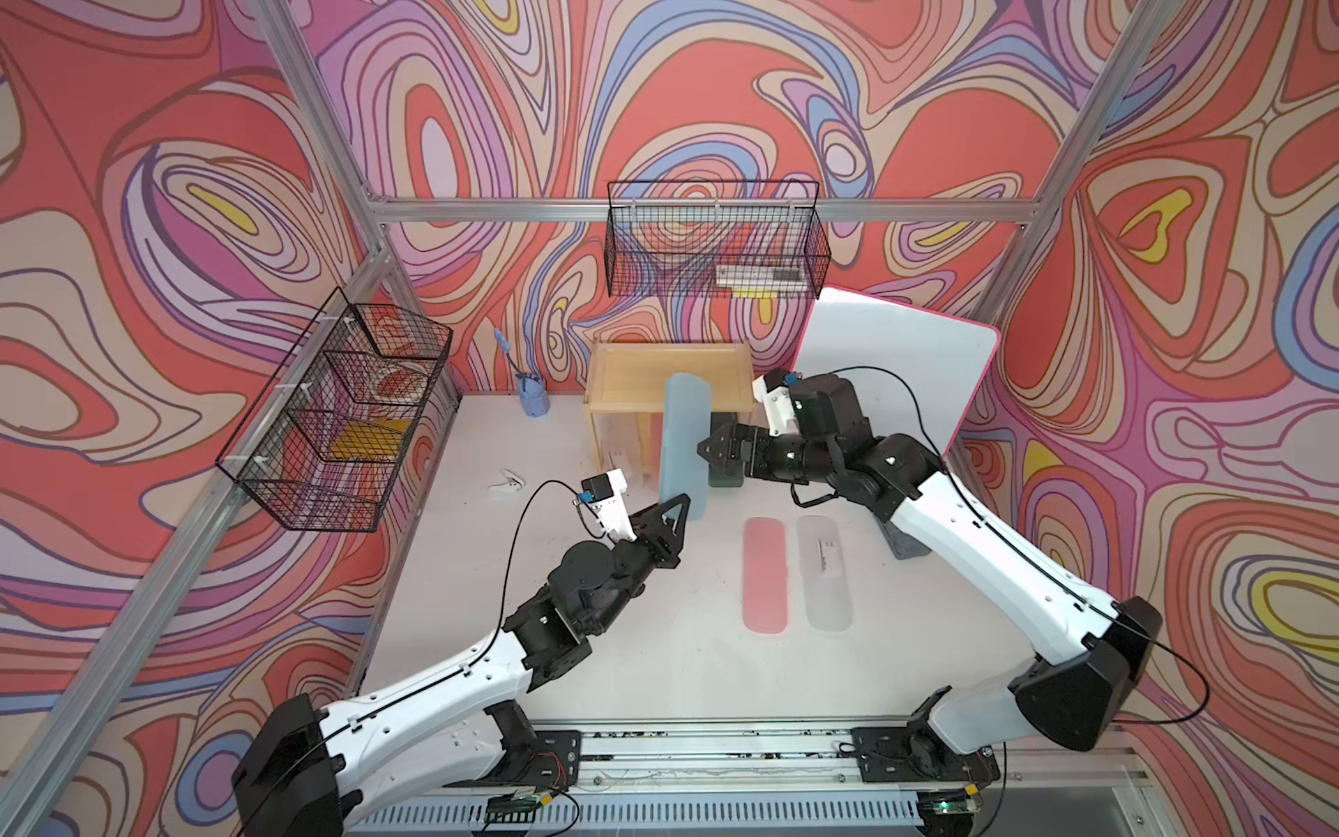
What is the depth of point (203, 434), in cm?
60.9
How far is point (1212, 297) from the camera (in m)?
0.632
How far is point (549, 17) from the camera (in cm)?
73.1
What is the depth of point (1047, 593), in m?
0.431
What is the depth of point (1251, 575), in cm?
59.2
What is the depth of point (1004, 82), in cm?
79.1
